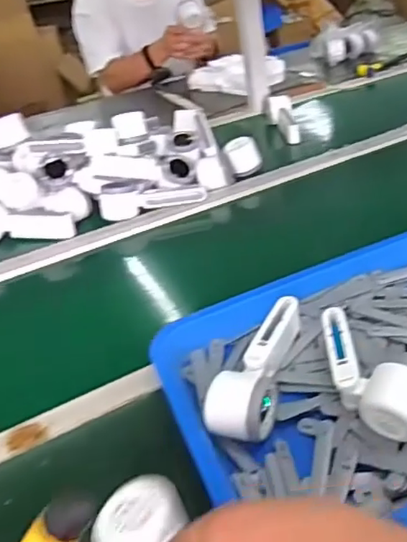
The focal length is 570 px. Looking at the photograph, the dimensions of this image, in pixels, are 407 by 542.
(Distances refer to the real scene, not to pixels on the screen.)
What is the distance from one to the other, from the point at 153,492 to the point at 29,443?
7.40 inches

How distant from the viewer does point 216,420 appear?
0.536 meters

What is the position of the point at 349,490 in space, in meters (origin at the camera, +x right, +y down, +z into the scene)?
(0.124, 0.183, 0.480)

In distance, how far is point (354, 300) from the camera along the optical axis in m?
0.654

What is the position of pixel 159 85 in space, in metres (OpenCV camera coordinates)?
(-0.123, -0.549, 1.691)

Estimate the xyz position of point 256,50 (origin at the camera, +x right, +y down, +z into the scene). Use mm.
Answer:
(121, -498, 1259)

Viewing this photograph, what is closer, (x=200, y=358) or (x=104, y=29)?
(x=200, y=358)

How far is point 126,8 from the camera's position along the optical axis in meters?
1.754

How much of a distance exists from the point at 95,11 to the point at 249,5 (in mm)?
731

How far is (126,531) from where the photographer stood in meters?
0.449

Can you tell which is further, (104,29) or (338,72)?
(104,29)

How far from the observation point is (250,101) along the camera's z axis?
1.317 m

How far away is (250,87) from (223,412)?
37.56 inches

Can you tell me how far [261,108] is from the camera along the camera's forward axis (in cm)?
126.3

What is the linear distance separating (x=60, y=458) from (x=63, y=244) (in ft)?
1.352

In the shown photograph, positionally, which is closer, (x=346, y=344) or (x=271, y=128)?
(x=346, y=344)

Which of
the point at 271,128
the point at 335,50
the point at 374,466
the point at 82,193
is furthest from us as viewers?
the point at 335,50

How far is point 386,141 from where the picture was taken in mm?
1064

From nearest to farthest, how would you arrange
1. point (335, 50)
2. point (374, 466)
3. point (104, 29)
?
point (374, 466) → point (335, 50) → point (104, 29)

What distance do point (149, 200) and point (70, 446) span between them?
46.0 centimetres

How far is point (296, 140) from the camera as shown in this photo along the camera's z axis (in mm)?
1145

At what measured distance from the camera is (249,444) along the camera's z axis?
54.3 centimetres

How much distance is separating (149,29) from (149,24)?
17 millimetres
